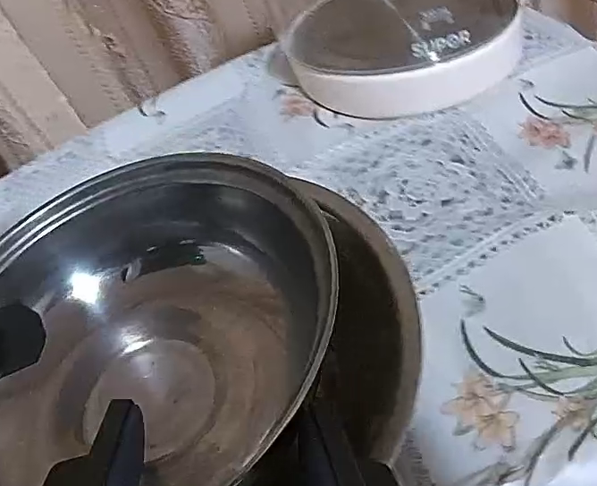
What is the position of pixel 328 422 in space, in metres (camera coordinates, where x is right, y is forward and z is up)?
(0.007, 0.111, -0.037)

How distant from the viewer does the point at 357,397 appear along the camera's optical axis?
13.8cm

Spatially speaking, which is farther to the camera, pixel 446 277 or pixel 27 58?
pixel 27 58

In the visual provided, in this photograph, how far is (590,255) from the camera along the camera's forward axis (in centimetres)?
19.8

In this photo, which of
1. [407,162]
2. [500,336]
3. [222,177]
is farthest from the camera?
[407,162]

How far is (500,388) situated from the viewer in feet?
0.576

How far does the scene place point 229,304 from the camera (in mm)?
176

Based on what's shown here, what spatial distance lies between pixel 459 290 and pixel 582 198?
0.073 metres

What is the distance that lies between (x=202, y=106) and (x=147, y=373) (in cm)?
23.1

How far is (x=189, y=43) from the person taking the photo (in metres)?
0.592

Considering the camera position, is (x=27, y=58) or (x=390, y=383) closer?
(x=390, y=383)

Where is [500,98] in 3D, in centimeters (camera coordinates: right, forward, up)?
(11.2, 27.9, 7.9)

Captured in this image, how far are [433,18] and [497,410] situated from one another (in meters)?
0.225

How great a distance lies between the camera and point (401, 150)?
274mm

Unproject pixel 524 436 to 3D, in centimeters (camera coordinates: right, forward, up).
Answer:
(7.6, 16.2, -6.1)

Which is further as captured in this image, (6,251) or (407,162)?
(407,162)

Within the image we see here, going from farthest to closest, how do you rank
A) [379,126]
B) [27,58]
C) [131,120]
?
1. [27,58]
2. [131,120]
3. [379,126]

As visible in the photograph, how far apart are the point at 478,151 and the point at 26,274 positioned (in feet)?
0.684

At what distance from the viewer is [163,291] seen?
7.27 inches

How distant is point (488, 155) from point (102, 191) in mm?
177

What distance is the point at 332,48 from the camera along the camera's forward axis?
309mm

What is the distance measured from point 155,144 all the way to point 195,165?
0.660 ft

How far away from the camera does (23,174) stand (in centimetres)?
38.1
